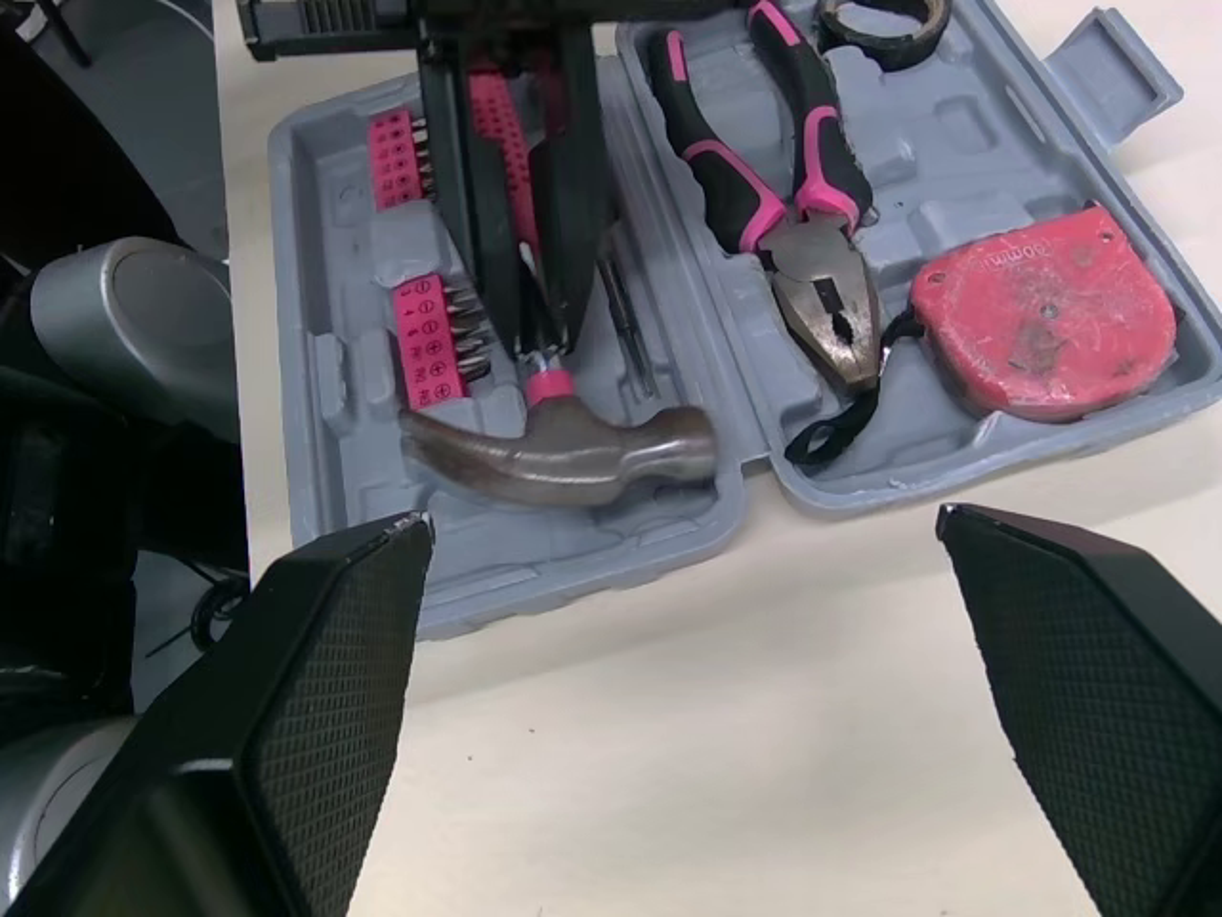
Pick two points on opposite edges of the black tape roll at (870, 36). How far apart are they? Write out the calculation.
True size ~ 3.9 cm
Edge pixels: (820, 36), (940, 36)
Size in the image = 940 - 820 = 120 px
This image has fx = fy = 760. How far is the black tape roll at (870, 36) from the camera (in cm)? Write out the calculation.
Distance from the camera = focal length * true size / size in the image = 760 * 3.9 / 120 = 24.7 cm
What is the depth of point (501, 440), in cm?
18.8
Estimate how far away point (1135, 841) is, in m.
0.065
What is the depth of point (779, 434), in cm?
19.8
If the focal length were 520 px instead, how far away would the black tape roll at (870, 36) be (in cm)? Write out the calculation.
Distance from the camera = focal length * true size / size in the image = 520 * 3.9 / 120 = 16.9 cm
